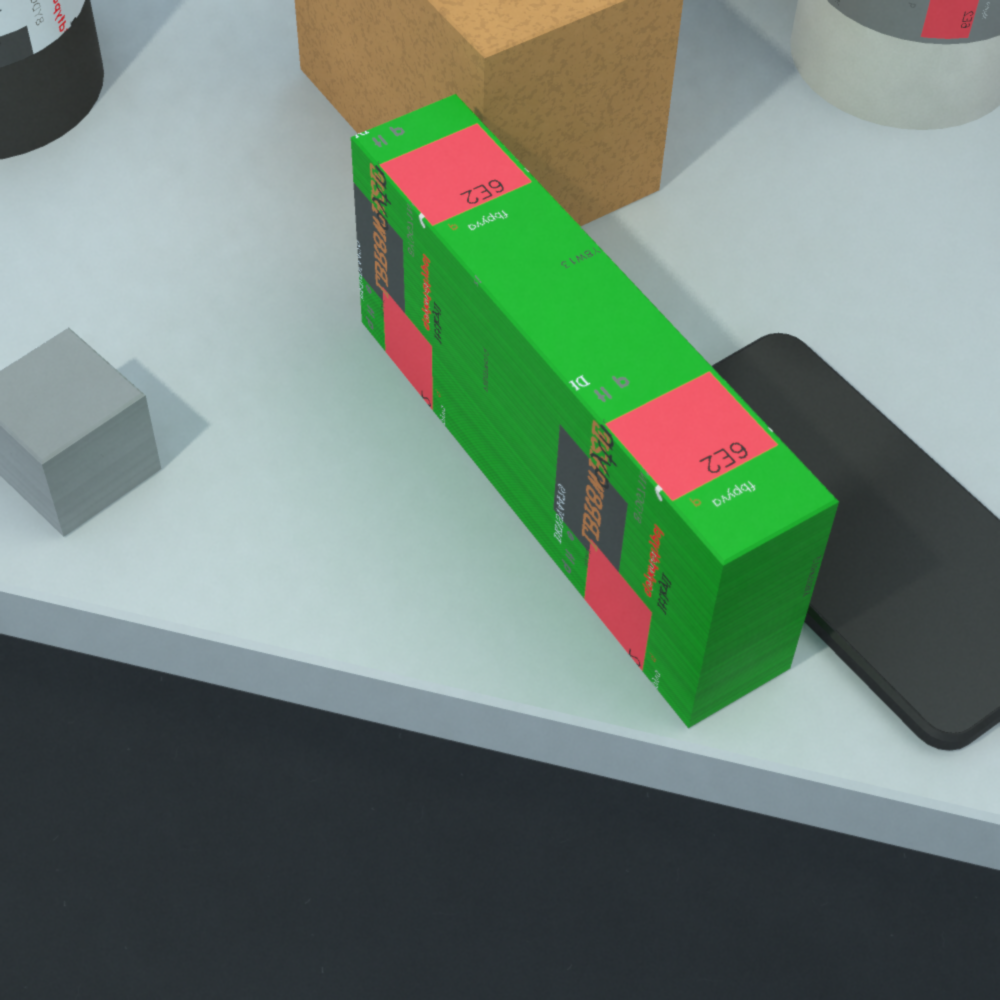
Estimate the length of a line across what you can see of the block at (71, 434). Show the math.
True size: about 5.1 cm
Edges: (20, 359), (116, 498)
Apparent size = sqrt((116 - 20)^2 + (498 - 359)^2) = 169 px
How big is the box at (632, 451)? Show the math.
True size: about 20.0 cm
Edges: (372, 128), (794, 653)
Apparent size = sqrt((794 - 372)^2 + (653 - 128)^2) = 674 px
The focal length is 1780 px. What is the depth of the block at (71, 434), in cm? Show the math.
Depth = focal length * true size / apparent size = 1780 * 5.1 / 169 = 53.7 cm
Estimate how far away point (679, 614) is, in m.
0.482
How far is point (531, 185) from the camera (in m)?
0.524
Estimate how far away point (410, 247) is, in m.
0.534
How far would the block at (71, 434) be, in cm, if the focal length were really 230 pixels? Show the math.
Depth = focal length * true size / apparent size = 230 * 5.1 / 169 = 6.9 cm
